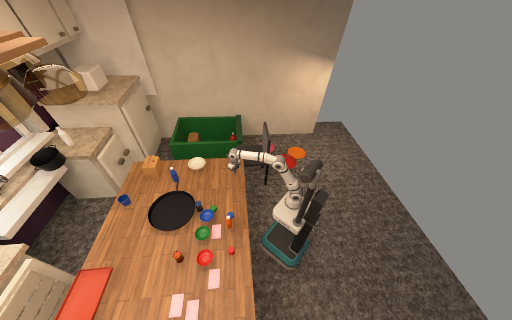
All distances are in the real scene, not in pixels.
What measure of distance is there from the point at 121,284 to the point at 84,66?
8.918ft

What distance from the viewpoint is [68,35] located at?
236.0cm

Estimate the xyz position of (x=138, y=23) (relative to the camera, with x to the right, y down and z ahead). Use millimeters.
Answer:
(-1643, -1909, 2637)

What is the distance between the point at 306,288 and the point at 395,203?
2.070m

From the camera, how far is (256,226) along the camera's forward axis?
271.3 cm

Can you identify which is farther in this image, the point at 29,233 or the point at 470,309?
the point at 29,233

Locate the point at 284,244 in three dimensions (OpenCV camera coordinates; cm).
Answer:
(34.5, 102.3, 228.3)

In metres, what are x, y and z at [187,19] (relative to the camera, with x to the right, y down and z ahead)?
(-0.967, -1.983, 2.661)

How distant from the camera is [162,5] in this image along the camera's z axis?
252.9cm

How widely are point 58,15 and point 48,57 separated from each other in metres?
0.709

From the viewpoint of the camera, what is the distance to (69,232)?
100.19 inches

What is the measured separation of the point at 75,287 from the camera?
4.844ft

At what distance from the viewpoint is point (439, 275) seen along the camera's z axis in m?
2.359

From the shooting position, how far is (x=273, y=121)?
13.212ft

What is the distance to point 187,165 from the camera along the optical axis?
8.014 feet

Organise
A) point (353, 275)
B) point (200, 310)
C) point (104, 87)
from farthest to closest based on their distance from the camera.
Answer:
point (104, 87) → point (353, 275) → point (200, 310)

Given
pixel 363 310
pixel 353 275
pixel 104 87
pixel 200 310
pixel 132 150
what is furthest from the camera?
pixel 132 150

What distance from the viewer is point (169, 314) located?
1.381 m

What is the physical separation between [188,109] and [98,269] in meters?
2.794

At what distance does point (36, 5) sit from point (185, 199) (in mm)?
2554

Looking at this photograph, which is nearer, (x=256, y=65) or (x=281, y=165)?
(x=281, y=165)

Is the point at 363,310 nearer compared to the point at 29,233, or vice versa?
the point at 363,310

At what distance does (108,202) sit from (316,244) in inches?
123.56
